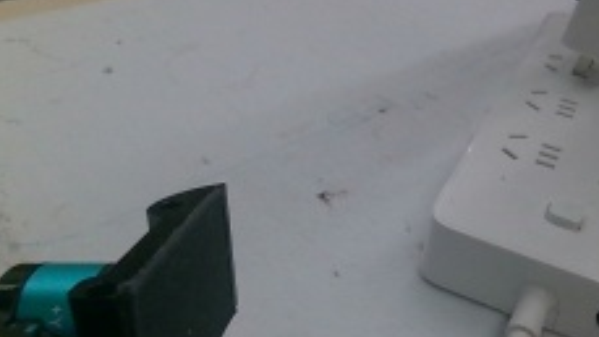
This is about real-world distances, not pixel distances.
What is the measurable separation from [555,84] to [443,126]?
0.058m

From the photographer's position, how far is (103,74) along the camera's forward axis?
0.324 meters

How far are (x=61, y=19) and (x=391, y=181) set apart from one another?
24.4 cm

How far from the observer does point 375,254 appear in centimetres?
21.5

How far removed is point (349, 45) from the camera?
355 millimetres

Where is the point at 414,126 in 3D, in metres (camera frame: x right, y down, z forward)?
(0.059, -0.021, 0.286)

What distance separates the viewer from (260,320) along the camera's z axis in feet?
0.630

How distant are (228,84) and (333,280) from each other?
0.489 feet

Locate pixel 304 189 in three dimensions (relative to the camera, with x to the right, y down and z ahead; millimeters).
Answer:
(3, 9, 246)

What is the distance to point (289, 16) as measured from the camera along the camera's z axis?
0.388 metres

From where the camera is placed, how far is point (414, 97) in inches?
12.09

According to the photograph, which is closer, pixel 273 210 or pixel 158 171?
pixel 273 210

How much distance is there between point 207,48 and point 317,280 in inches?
7.54

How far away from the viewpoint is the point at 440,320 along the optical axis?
18.9cm

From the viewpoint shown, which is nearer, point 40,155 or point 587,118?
point 587,118

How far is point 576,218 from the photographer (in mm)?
182

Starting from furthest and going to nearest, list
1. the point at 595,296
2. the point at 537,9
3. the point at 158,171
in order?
the point at 537,9, the point at 158,171, the point at 595,296
